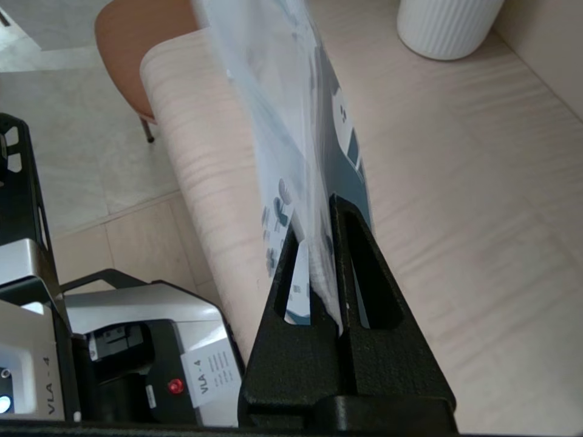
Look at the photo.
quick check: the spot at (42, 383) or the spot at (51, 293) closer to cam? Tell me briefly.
Closer: the spot at (42, 383)
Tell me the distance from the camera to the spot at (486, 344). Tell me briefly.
Approximately 10.4 in.
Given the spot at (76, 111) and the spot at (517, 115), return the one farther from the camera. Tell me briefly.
The spot at (76, 111).
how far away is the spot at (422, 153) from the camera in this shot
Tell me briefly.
Somewhere near 13.5 in.
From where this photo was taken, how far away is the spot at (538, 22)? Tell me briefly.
It's about 14.5 in away.
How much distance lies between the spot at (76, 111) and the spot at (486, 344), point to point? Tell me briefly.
Roughly 61.3 in.
